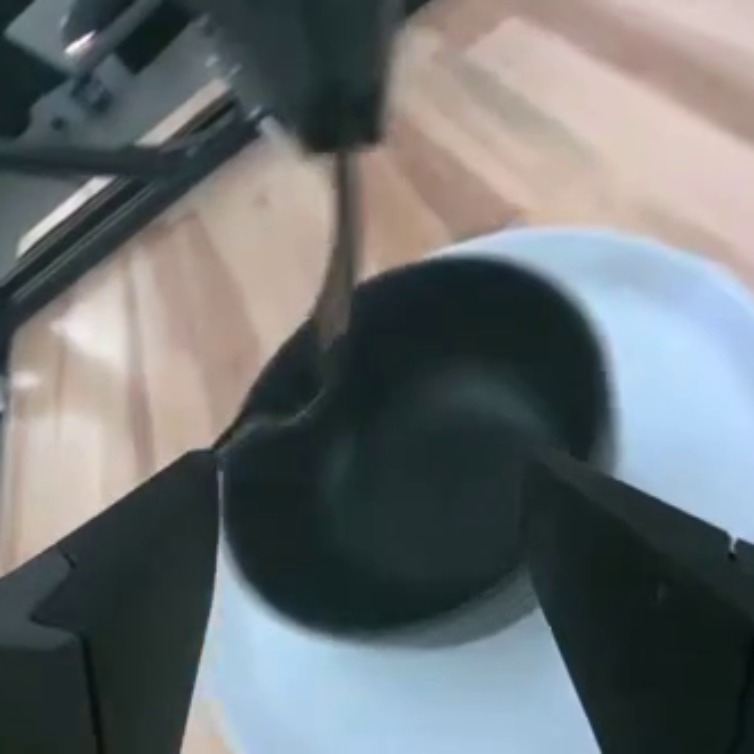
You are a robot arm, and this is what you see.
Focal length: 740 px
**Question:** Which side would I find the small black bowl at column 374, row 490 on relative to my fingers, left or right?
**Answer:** right

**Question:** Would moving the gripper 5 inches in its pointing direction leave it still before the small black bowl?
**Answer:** yep

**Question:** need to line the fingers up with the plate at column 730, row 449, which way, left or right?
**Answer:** right

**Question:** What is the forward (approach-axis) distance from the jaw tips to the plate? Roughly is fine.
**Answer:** 5 inches

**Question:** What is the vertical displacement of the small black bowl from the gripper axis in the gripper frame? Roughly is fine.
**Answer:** 4 inches down

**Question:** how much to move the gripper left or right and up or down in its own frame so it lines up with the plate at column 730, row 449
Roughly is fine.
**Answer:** 6 inches right / 3 inches down

